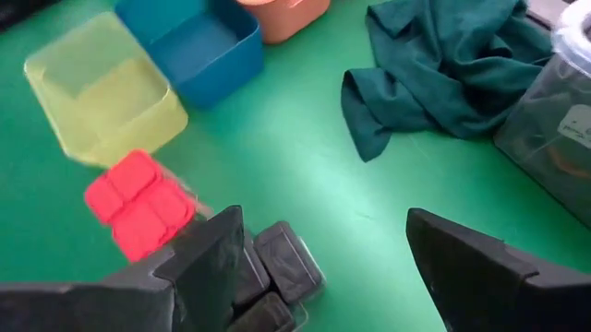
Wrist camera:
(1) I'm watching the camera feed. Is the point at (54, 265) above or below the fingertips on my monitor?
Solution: below
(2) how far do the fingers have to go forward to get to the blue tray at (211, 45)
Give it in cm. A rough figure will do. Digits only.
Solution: 38
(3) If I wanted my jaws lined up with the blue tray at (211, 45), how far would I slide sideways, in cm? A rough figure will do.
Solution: left: 14
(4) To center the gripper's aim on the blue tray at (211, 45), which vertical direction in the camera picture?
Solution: up
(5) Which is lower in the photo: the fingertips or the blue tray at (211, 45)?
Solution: the fingertips
